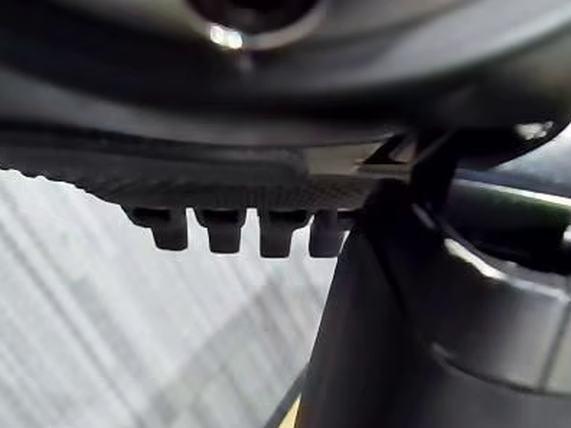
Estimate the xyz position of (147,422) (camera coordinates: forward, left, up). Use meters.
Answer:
(0.709, 0.247, -0.373)

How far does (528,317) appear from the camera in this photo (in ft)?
0.15

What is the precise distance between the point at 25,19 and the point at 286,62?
0.03 m

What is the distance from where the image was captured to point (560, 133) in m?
0.06

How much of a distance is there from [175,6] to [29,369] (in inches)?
27.76

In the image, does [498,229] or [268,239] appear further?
[268,239]

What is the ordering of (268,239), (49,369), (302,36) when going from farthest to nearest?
(49,369) > (268,239) > (302,36)

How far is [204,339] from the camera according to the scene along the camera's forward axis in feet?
2.75

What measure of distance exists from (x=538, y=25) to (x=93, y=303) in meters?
0.75

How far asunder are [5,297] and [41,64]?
26.76 inches

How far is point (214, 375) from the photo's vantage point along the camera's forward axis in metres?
0.84

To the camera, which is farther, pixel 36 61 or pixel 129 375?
pixel 129 375

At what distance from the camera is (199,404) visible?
79.7 cm

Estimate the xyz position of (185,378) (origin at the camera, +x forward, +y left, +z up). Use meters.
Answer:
(0.786, 0.194, -0.318)

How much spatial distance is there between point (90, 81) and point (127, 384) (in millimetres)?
767

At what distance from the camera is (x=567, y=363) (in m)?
0.05

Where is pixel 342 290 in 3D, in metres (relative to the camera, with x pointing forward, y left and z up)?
(0.063, -0.008, -0.011)

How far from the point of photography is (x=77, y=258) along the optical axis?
27.21 inches

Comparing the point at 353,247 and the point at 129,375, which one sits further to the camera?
the point at 129,375

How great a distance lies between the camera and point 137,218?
114 millimetres

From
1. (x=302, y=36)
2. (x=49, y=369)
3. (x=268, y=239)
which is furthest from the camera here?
(x=49, y=369)

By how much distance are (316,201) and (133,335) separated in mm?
742

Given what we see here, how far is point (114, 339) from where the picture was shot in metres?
0.70
